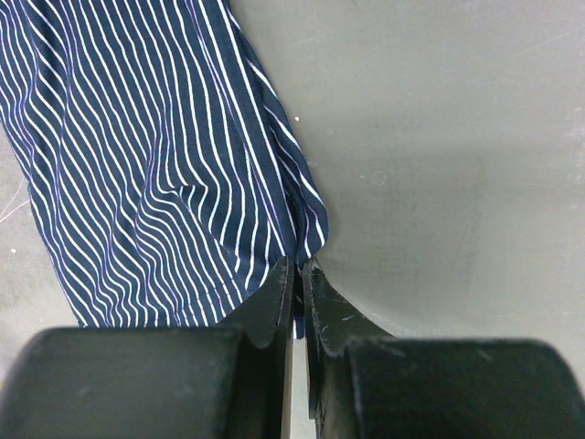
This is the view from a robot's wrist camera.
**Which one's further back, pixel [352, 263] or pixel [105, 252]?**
Pixel [105, 252].

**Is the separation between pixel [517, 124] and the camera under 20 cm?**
Yes.

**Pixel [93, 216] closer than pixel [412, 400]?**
No.

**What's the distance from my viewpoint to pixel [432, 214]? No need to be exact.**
12 cm.

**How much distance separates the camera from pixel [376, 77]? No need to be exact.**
11 cm.

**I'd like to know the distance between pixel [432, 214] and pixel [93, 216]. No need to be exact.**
18 cm.

